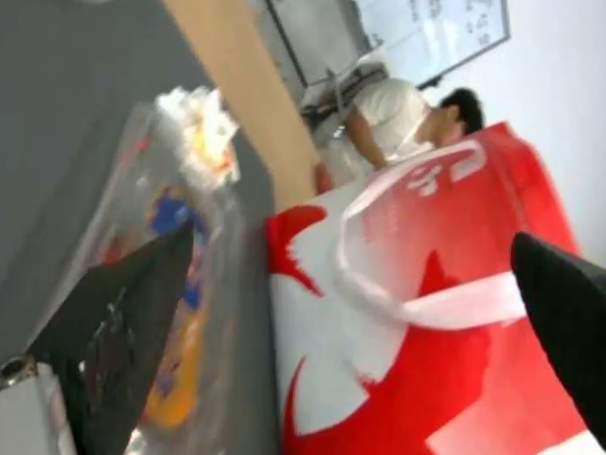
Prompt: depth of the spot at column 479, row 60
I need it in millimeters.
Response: approx. 3189mm

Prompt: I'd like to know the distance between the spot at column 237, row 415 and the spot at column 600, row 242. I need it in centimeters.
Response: approx. 469.3cm

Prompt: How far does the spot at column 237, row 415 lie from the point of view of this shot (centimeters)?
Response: approx. 35.0cm

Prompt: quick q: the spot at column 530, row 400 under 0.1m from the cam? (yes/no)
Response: no

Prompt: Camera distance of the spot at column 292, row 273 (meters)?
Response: approx. 0.445m

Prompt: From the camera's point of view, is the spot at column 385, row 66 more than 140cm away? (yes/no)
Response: yes

